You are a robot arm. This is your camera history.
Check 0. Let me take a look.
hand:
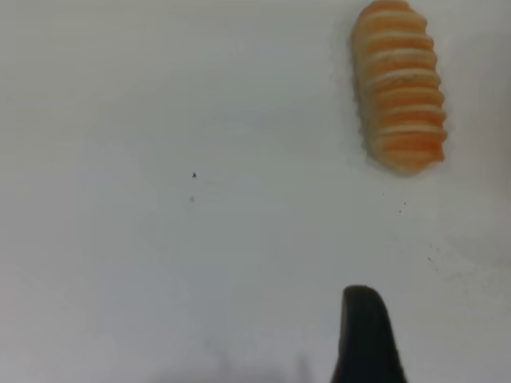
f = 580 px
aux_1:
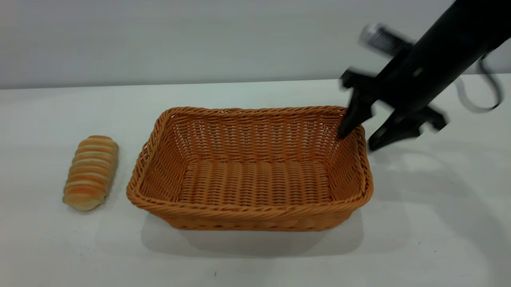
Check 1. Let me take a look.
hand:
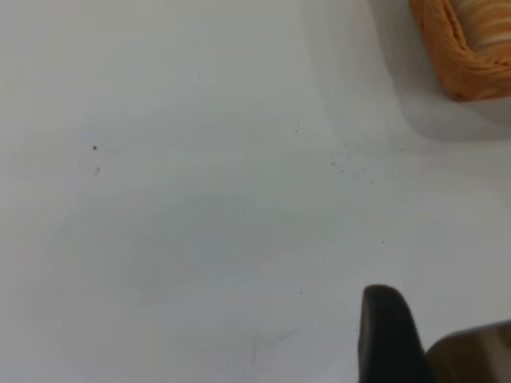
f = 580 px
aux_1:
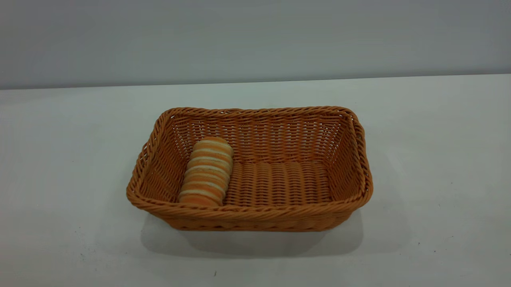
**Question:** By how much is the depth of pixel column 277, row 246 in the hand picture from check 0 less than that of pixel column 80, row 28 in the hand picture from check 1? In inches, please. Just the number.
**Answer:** 3.2

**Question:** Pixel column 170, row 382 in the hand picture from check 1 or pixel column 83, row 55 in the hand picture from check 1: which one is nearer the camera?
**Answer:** pixel column 170, row 382 in the hand picture from check 1

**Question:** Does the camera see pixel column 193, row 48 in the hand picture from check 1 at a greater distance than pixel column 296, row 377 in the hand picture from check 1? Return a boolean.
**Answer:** True

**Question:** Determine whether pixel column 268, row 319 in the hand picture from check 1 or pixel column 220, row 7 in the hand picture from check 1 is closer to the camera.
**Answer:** pixel column 268, row 319 in the hand picture from check 1

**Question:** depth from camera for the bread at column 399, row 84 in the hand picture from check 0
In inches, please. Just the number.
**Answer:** 17.6

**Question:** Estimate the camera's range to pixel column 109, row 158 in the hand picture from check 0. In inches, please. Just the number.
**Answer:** 18.6

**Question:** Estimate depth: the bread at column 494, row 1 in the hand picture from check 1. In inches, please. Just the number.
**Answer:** 18.3

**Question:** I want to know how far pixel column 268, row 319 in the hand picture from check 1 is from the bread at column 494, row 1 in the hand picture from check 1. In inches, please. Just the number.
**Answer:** 12.0

